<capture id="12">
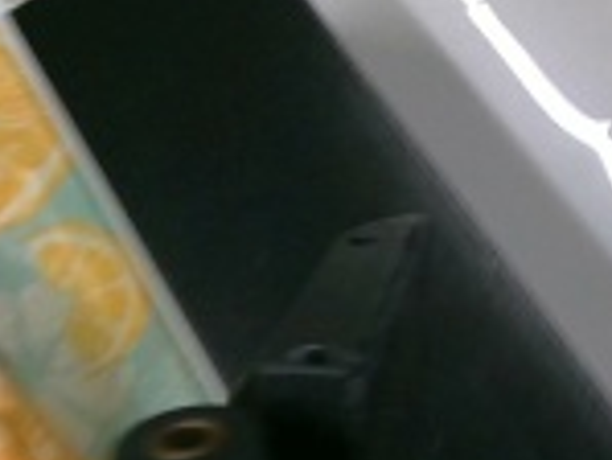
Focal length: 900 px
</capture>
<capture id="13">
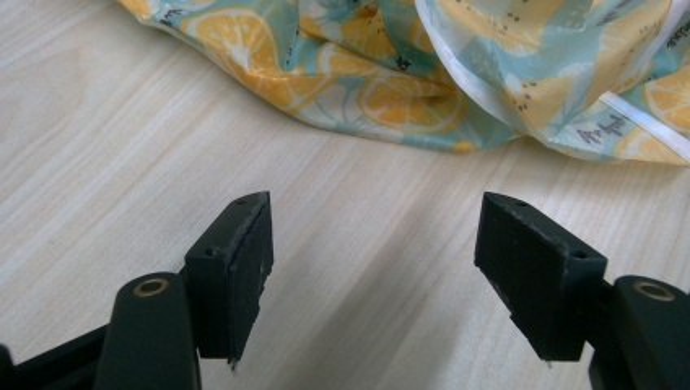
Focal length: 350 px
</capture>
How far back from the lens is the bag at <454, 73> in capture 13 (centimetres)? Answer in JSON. {"estimate_cm": 11.8}
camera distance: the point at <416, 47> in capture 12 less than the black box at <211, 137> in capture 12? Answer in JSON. {"estimate": false}
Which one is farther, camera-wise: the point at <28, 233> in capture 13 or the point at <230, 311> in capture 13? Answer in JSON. {"estimate": "point at <28, 233> in capture 13"}
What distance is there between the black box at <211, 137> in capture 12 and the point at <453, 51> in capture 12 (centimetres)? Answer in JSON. {"estimate_cm": 6.7}
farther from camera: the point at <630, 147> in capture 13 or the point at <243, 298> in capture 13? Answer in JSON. {"estimate": "point at <630, 147> in capture 13"}
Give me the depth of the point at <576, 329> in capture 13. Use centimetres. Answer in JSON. {"estimate_cm": 7.0}
